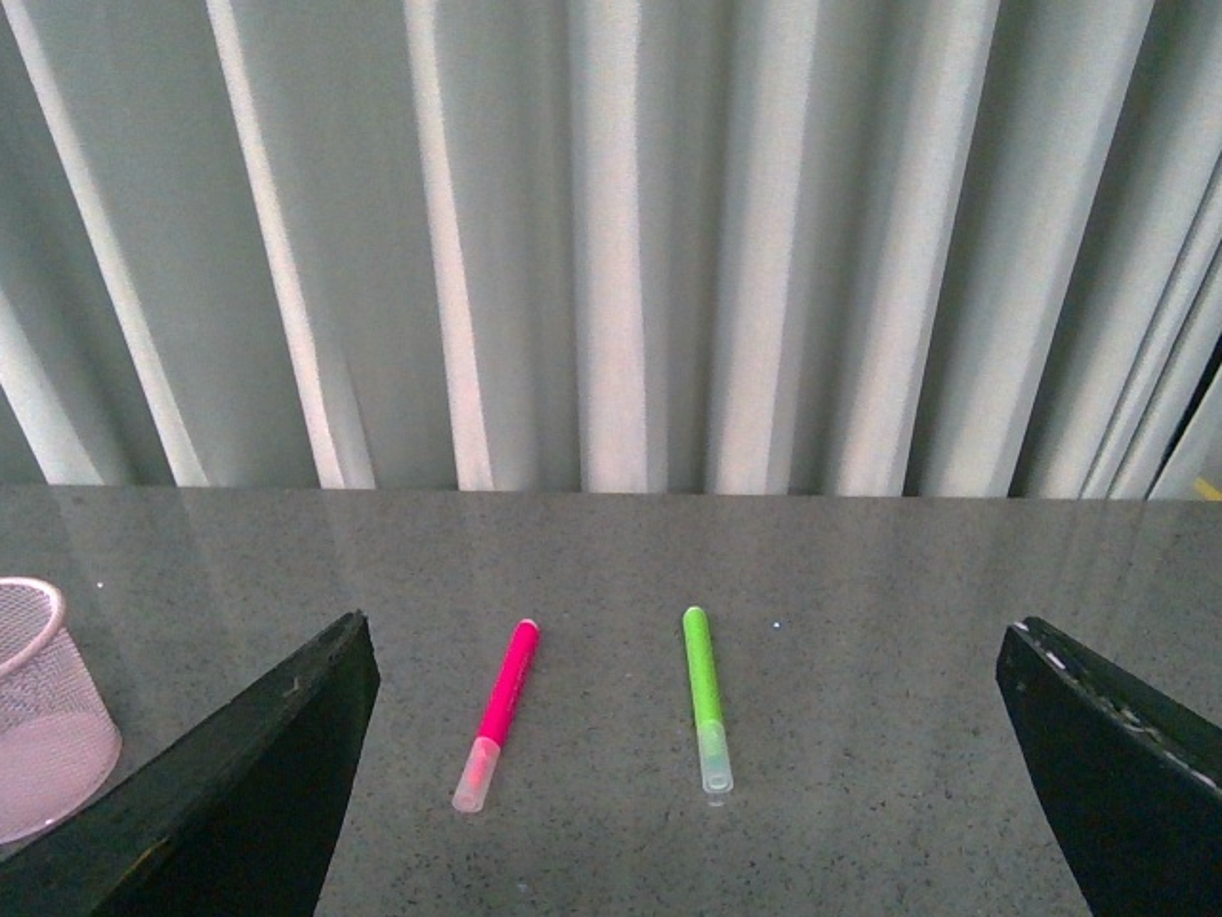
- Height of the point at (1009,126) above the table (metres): 0.297
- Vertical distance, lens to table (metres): 0.334
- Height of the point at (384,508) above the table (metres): 0.000
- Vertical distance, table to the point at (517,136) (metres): 0.289
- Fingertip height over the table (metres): 0.267
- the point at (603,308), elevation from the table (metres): 0.167
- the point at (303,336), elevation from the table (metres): 0.149
